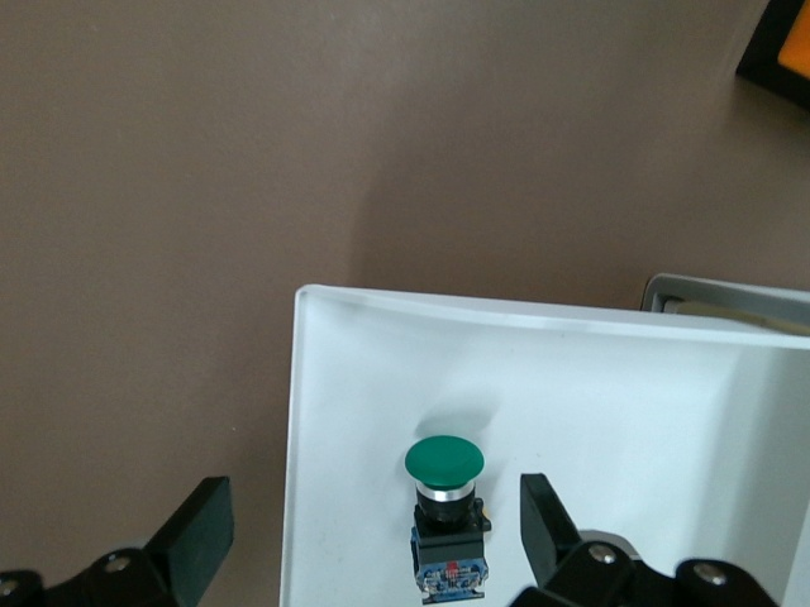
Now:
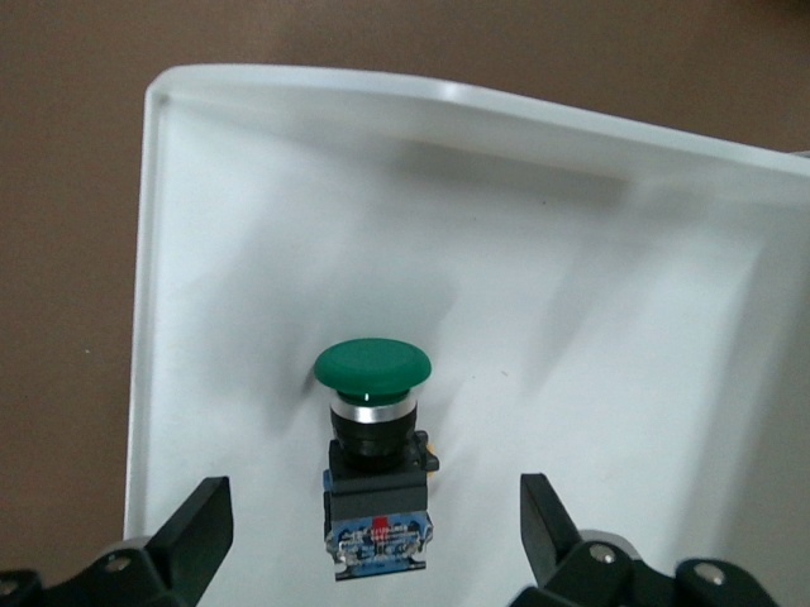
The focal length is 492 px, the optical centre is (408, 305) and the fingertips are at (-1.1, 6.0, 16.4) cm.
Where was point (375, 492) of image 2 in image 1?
[448, 545]
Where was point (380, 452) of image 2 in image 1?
[451, 519]
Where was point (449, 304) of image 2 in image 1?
[495, 411]
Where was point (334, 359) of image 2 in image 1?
[417, 456]
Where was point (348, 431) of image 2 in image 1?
[429, 506]
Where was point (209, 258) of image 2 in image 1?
[333, 388]
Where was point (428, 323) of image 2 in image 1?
[481, 425]
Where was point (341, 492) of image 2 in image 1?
[425, 545]
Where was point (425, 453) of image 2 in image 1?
[481, 517]
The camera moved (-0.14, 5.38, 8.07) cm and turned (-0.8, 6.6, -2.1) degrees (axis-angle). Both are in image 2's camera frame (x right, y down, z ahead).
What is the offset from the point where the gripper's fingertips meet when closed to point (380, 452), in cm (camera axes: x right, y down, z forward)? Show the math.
Same point in image 1: (451, 519)
Lens distortion: small
With the camera's turn undone = (451, 519) rotated by (0.8, -6.6, 2.1) degrees = (386, 511)
Disparity in y = 511 − 452 = 59 px
Pixels from centre = 511 − 305 = 206 px
Depth = (focal length × move down − pixels from centre × move ahead) / disparity = (492 × 5.38 − 206 × 8.07) / 59 = (2646.96 − 1662.42) / 59 = 984.54 / 59 = 16.7 cm
Right of the camera = (x − centre x) × depth / focal length = (380 − 408) × 16.7 / 492 = -1.0 cm
Down from the camera = (y − centre y) × depth / focal length = (452 − 305) × 16.7 / 492 = 5.0 cm
From the fingertips = (right, down, depth) − fingertips = (-1.0, 5.0, 16.7) − (-1.1, 6.0, 16.4) = (0.1, -1.0, 0.3) cm
Would closing now pinch that exact spot? maybe
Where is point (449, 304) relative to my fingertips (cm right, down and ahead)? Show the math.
Same point in image 1: (495, 411)
Lens distortion: small
With the camera's turn undone = (495, 411) rotated by (0.8, -6.6, 2.1) degrees = (434, 405)
Disparity in y = 405 − 304 = 101 px
Pixels from centre = 405 − 305 = 100 px
Depth = (focal length × move down − pixels from centre × move ahead) / disparity = (492 × 5.38 − 100 × 8.07) / 101 = (2646.96 − 807) / 101 = 1839.96 / 101 = 18.2 cm
Right of the camera = (x − centre x) × depth / focal length = (449 − 408) × 18.2 / 492 = 1.5 cm
Down from the camera = (y − centre y) × depth / focal length = (304 − 305) × 18.2 / 492 = 0.0 cm
From the fingertips = (right, down, depth) − fingertips = (1.5, 0.0, 18.2) − (-1.1, 6.0, 16.4) = (2.6, -6.0, 1.8) cm
Would closing now pinch that exact spot? no
